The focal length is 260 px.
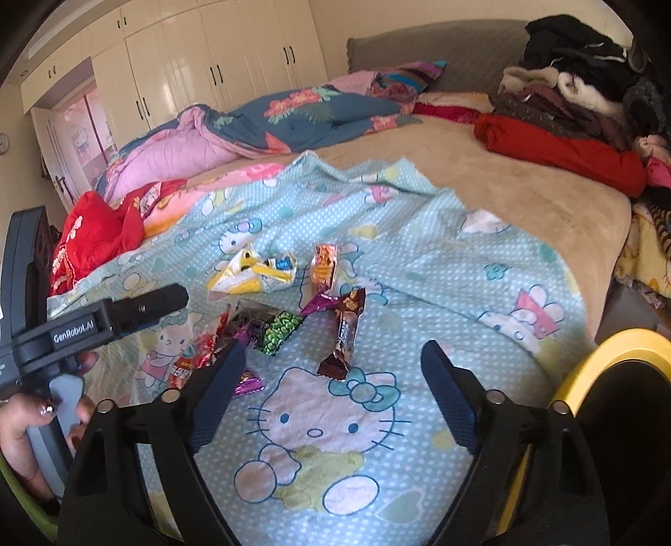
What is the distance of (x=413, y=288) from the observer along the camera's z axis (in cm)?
21.8

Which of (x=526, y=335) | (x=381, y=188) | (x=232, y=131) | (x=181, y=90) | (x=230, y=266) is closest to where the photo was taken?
(x=526, y=335)

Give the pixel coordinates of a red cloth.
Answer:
[92,235]

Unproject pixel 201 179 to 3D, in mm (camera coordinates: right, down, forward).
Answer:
(-516, -375, 856)

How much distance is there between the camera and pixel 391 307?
0.212 meters

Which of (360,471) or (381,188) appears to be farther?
(381,188)

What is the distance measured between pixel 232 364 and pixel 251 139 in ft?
2.955

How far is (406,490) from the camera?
112 mm

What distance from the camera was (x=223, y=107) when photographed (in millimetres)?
2028

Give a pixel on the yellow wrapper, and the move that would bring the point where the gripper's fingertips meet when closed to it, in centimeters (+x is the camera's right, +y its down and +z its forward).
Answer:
(251,273), offset (-8.8, -3.9, 13.3)

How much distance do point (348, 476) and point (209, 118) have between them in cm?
129.4

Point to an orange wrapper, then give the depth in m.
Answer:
[325,267], 0.247 m

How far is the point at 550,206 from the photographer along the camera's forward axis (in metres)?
0.293

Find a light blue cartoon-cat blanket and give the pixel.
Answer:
[419, 261]

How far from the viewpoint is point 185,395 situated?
0.069m

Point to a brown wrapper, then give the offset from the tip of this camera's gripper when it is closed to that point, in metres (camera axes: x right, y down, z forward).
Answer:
(343, 332), offset (0.006, 0.006, 0.061)

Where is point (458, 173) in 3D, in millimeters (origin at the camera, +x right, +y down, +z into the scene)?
(242, -199, 429)

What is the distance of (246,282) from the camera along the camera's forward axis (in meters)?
0.264

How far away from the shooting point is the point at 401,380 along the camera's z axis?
16.4cm

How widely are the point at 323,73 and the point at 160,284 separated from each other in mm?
3051

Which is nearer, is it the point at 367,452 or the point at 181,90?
the point at 367,452

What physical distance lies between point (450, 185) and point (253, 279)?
35.0cm

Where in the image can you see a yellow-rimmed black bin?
(607, 411)
